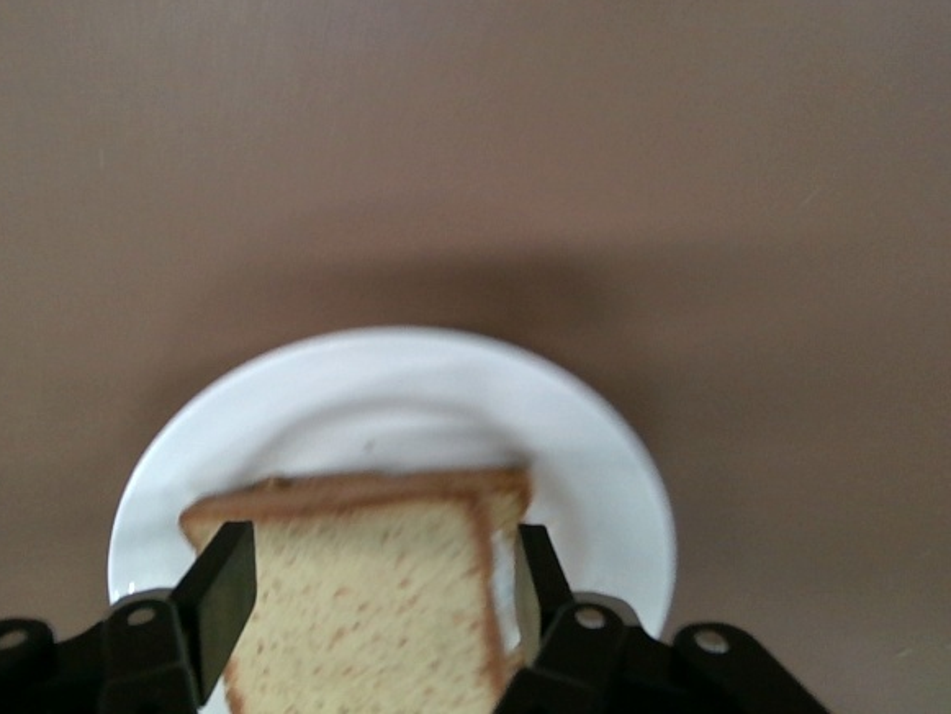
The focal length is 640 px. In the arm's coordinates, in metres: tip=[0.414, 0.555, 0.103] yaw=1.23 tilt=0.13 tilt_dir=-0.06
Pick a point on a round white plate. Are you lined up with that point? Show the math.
Round white plate: at (395, 395)
Spot straight below the gripper: (393, 414)
Offset right in the image ≈ 0.002 m
Offset up in the image ≈ 0.010 m
Image right, in the arm's axes = (cos(yaw), sin(yaw)) = (cos(1.23), sin(1.23)) = (0.334, 0.942)
Image up, in the arm's axes = (-sin(yaw), cos(yaw)) = (-0.942, 0.334)
Move = offset right × image right + offset up × image up = 0.002 × (0.334, 0.942) + 0.010 × (-0.942, 0.334) = (-0.009, 0.005) m
New position = tip + move = (0.414, 0.555) + (-0.009, 0.005) = (0.405, 0.560) m
Length of the move = √((-0.009)² + 0.005²) = 0.010 m
Lined up (within 0.02 m)? 0.010 < 0.02, so yes
